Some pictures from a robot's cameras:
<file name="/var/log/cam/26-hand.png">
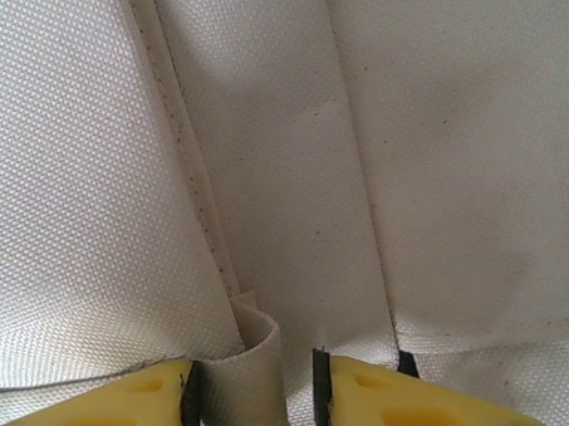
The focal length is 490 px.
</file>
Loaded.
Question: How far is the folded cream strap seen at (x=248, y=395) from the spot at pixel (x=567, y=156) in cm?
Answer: 8.5

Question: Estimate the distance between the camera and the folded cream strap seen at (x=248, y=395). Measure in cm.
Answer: 9.6

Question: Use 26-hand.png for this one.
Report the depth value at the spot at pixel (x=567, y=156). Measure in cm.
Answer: 11.0

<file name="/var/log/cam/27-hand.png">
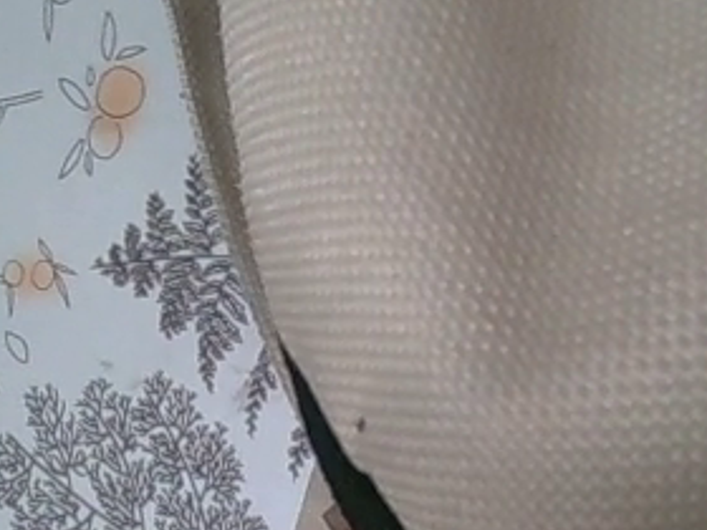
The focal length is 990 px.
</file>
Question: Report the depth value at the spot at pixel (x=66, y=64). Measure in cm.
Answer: 22.3

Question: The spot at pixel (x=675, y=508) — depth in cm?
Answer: 5.9

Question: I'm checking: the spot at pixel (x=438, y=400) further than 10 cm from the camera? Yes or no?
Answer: no

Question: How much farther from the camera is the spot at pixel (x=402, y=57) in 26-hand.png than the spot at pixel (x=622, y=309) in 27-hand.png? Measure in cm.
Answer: 4.4

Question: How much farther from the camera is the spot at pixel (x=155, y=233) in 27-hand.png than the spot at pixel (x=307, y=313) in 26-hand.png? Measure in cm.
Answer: 9.3

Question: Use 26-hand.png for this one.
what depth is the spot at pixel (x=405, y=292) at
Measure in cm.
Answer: 11.7

